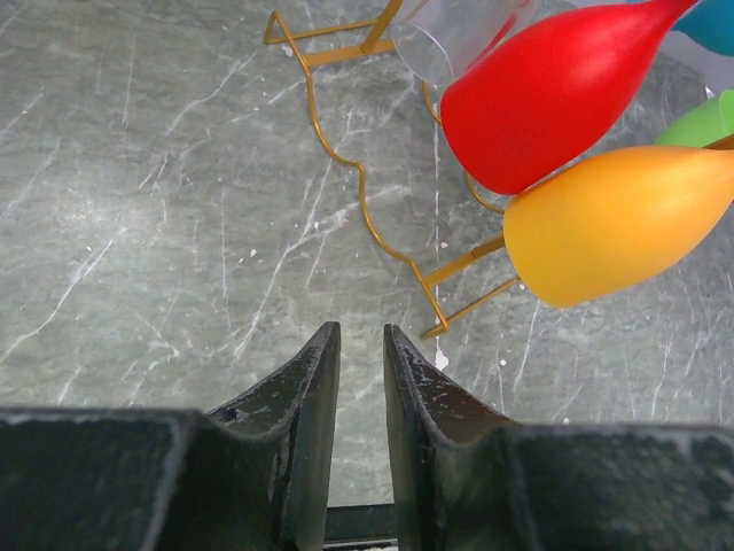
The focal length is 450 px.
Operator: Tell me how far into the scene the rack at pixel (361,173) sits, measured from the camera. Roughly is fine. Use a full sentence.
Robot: The estimated depth of the rack at pixel (361,173) from the camera is 46 cm.
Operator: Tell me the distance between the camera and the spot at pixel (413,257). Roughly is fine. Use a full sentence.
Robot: In camera coordinates, the spot at pixel (413,257) has a depth of 46 cm.
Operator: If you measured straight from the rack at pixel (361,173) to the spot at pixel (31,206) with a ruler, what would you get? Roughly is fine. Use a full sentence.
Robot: The vector from the rack at pixel (361,173) to the spot at pixel (31,206) has a length of 28 cm.
